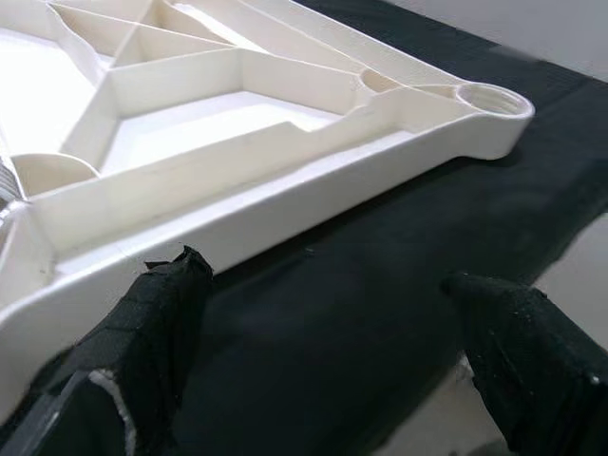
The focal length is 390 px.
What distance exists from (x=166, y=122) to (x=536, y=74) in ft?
1.307

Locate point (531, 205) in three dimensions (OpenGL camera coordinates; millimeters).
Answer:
(141, 13, -246)

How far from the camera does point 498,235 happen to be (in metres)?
0.225

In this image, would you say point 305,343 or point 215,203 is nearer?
point 305,343

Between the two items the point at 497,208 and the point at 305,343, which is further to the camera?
the point at 497,208

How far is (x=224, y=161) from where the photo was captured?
206 mm

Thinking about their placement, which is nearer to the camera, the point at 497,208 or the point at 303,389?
the point at 303,389

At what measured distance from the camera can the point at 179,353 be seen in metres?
0.078

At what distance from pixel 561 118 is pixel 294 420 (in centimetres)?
34.9

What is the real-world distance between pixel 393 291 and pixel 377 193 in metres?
0.069

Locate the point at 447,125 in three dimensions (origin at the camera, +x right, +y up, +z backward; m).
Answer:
(0.087, 0.063, -0.244)

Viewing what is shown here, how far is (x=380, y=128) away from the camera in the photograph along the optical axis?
0.276 metres

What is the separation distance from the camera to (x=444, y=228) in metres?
0.225

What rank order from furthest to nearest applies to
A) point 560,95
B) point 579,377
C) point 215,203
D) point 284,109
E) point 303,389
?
point 560,95, point 284,109, point 215,203, point 303,389, point 579,377

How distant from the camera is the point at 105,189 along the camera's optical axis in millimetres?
167

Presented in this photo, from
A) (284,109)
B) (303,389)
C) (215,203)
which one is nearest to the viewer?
(303,389)

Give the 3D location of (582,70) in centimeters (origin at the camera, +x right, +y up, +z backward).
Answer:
(33.4, 18.9, -47.4)

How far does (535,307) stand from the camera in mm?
75

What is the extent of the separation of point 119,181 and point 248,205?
5.8 cm

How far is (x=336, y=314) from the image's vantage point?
0.178 m

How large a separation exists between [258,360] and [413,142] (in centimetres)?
15.0

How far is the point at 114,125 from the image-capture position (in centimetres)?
24.9

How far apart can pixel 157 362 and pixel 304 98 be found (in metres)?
0.257
